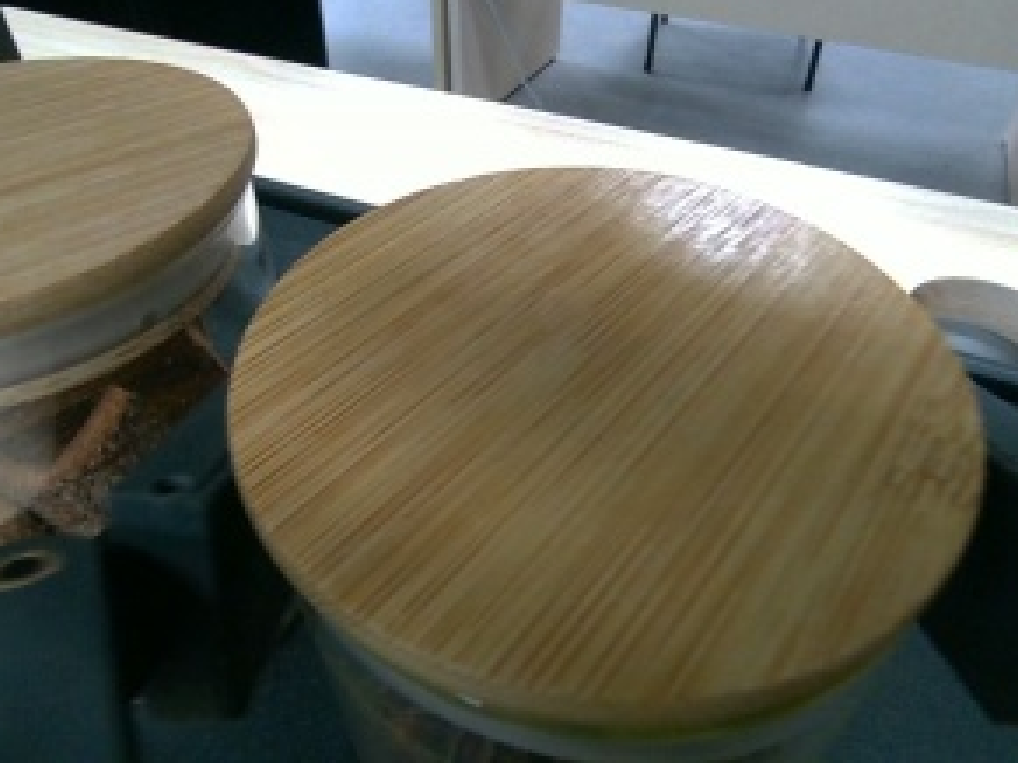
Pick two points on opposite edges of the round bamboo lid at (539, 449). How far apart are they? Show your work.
Real span ~ 5.5 cm
Edge pixels: (232, 449), (981, 449)
Span in the image = 981 - 232 = 749 px
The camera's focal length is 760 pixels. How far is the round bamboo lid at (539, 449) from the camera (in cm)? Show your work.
Distance from the camera = focal length * real span / span in the image = 760 * 5.5 / 749 = 5.6 cm
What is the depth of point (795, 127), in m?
1.814
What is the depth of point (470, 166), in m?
0.302
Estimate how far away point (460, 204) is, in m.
0.079
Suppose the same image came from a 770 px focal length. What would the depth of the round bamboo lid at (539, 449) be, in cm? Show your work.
Distance from the camera = focal length * real span / span in the image = 770 * 5.5 / 749 = 5.7 cm
